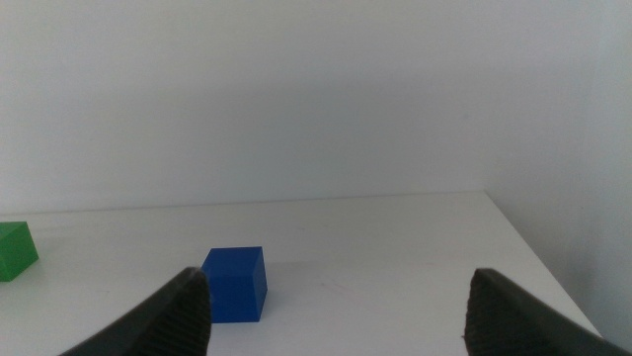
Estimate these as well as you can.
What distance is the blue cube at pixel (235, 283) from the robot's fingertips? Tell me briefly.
The distance separating the blue cube at pixel (235, 283) from the fingertips is 0.290 m.
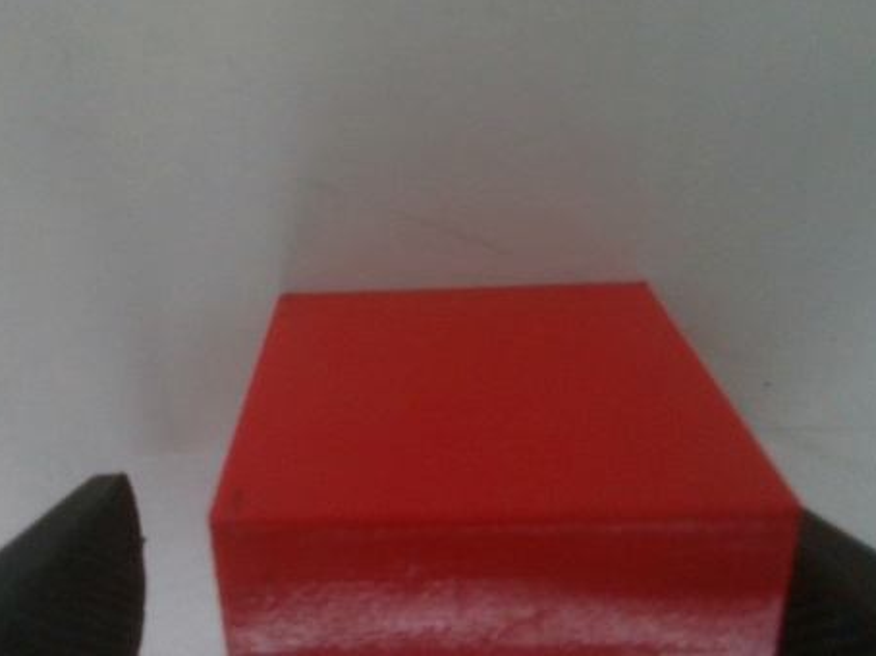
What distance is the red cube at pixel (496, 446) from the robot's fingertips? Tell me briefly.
The distance separating the red cube at pixel (496, 446) from the fingertips is 0.038 m.
